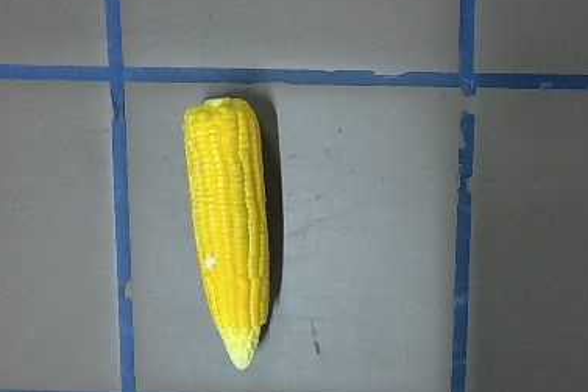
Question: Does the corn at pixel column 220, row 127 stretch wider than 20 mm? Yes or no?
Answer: Yes

